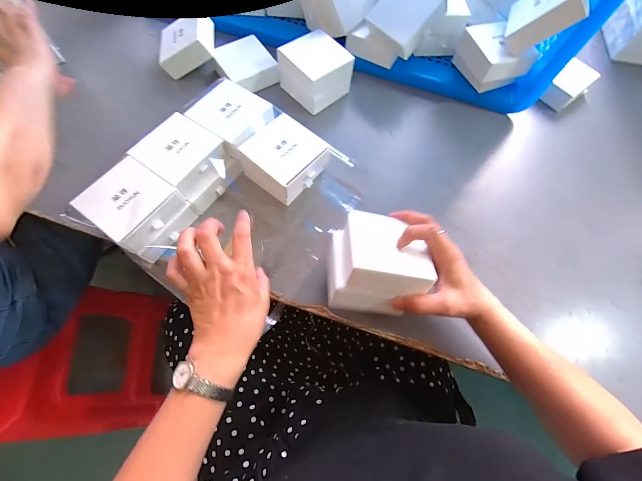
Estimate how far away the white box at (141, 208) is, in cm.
39.5
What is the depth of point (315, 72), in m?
0.483
